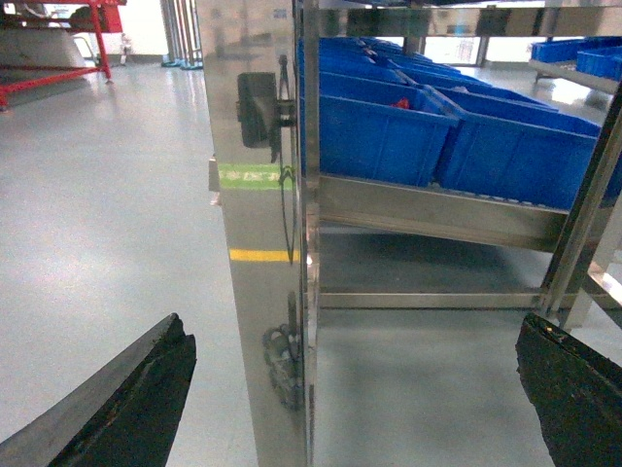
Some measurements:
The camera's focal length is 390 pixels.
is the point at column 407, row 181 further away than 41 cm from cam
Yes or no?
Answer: yes
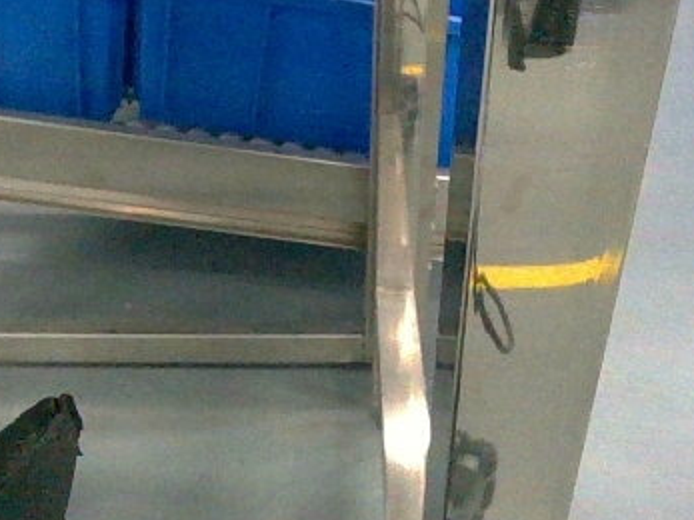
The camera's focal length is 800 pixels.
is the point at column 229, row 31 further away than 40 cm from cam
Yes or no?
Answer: yes
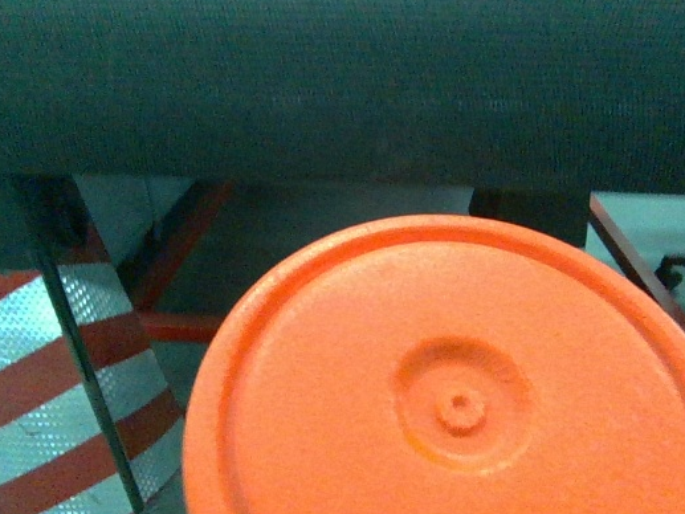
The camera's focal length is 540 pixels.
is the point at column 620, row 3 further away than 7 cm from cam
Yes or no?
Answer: yes
